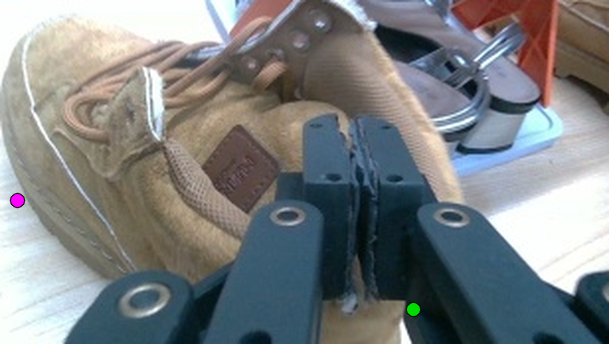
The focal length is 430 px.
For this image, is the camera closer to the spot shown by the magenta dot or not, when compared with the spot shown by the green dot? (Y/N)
N
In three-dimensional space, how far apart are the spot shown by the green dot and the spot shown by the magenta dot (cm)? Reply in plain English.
24.1 cm
